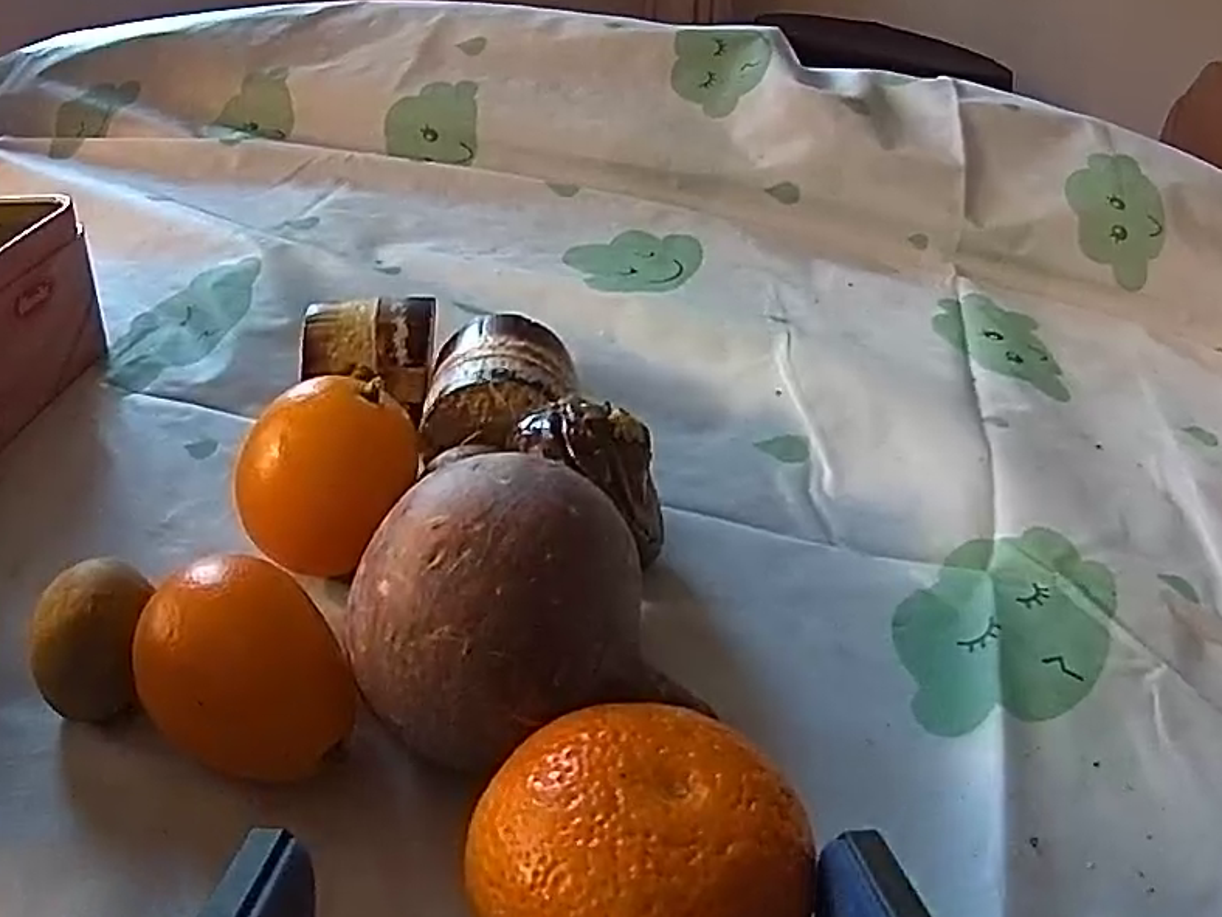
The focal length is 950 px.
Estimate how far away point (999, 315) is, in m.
0.295
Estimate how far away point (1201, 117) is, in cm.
112.1
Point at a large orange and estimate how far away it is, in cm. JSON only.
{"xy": [638, 860], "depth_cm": 10.6}
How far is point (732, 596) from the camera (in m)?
0.187
